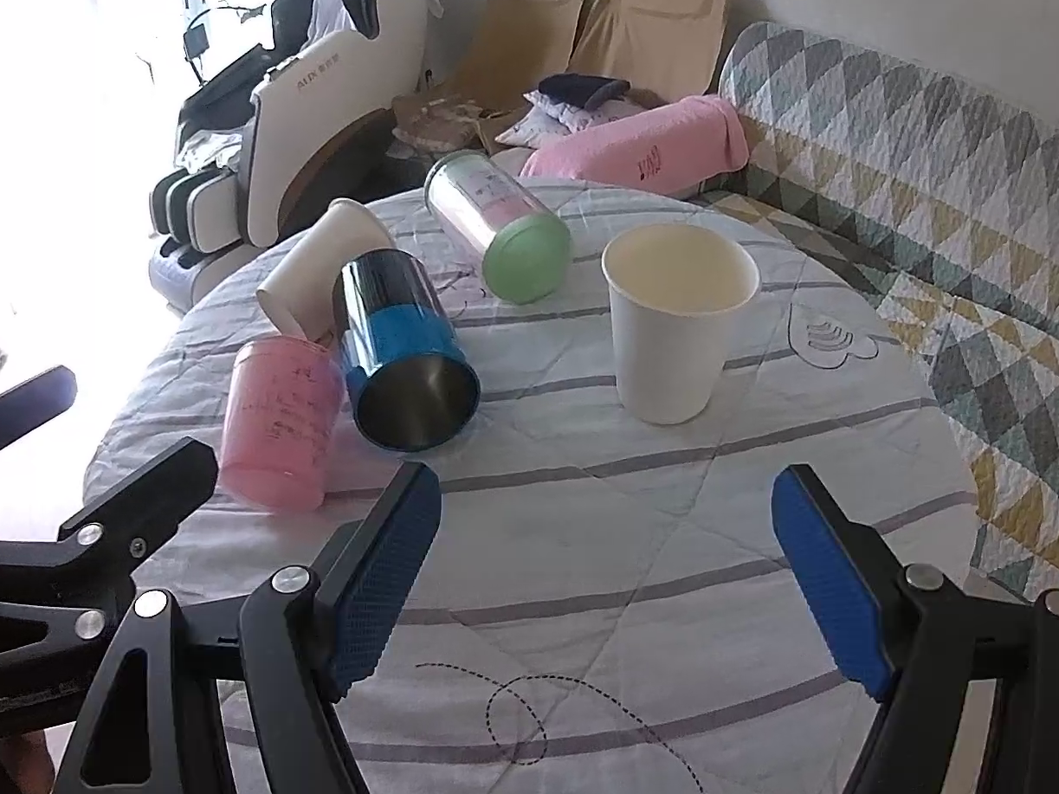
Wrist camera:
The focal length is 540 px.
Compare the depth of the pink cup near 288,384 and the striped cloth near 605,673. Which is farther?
The pink cup
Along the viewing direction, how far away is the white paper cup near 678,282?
25.2 cm
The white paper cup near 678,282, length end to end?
9.8 cm
